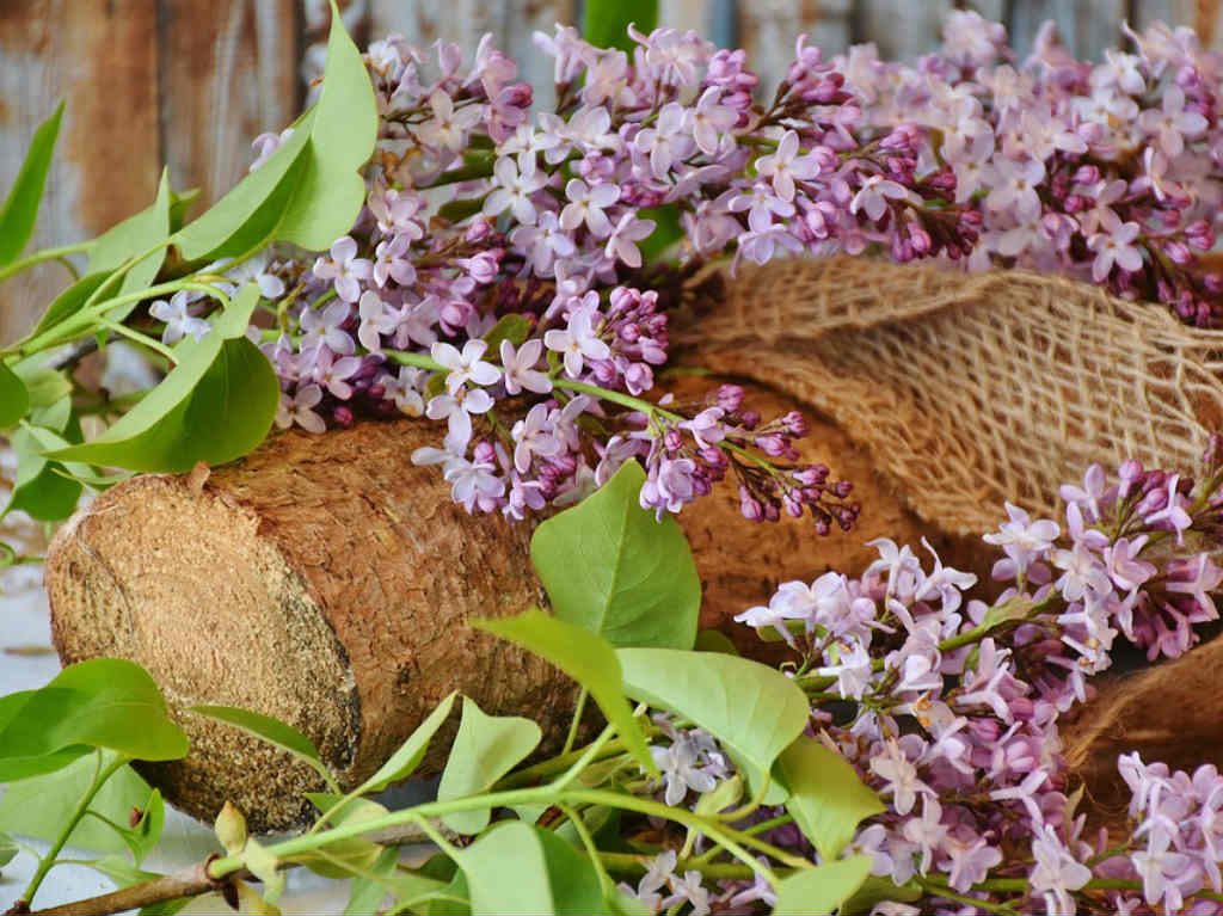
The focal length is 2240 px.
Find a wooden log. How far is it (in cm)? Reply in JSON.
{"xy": [364, 601], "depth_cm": 63.5}
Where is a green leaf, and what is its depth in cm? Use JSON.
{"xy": [196, 405], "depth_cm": 62.4}
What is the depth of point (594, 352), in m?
0.638
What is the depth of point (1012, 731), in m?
0.585
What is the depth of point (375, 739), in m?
0.640
